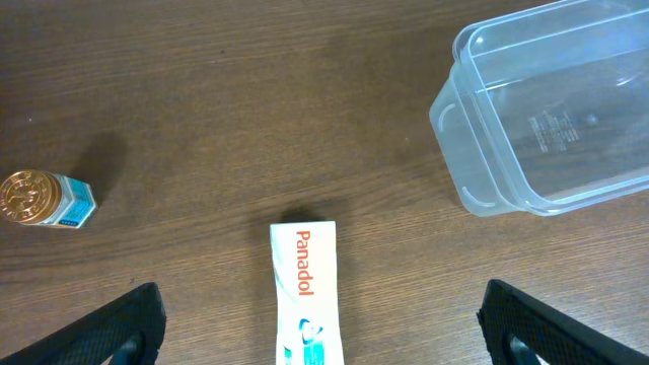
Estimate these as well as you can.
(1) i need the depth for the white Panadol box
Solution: around 23.6 cm
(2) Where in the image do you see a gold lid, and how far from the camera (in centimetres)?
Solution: (41, 198), 23.1 cm
